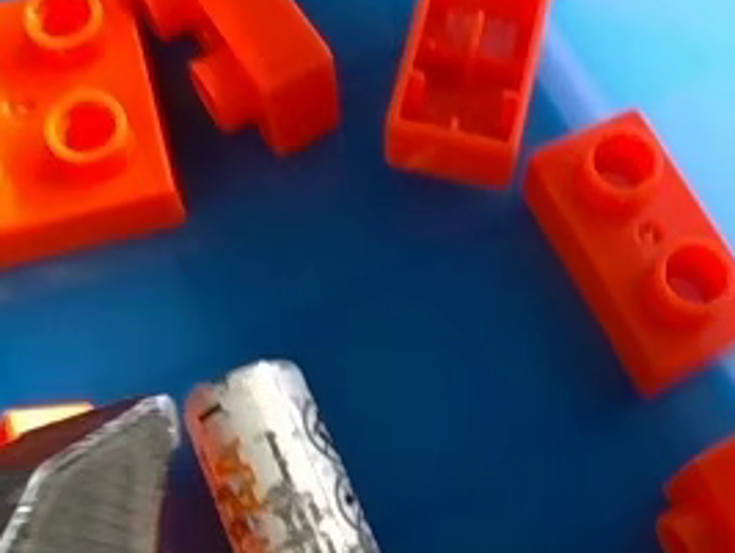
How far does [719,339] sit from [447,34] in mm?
48

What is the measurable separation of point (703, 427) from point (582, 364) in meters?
0.016

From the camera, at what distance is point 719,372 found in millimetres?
125

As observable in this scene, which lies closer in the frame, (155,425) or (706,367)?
(155,425)

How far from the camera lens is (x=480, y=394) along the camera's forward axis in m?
0.123

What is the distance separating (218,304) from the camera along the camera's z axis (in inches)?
5.02

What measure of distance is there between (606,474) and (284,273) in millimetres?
44

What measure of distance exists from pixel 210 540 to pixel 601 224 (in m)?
0.056

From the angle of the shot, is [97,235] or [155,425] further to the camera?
[97,235]

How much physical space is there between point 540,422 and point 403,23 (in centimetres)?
5.6

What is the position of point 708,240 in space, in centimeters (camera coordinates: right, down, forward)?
(3.8, -0.4, 11.8)

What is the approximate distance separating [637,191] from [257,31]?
0.153 feet

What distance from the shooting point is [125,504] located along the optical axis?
8.6 cm

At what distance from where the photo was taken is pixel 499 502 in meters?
0.118

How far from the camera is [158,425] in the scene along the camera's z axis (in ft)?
0.309

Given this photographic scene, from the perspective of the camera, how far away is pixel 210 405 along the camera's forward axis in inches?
4.40

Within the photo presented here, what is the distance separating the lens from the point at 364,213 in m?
0.132

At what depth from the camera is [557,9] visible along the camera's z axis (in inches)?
5.68

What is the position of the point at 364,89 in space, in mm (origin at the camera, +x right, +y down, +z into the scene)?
(0, -23, 140)

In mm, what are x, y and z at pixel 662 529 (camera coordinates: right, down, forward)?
(31, 27, 111)
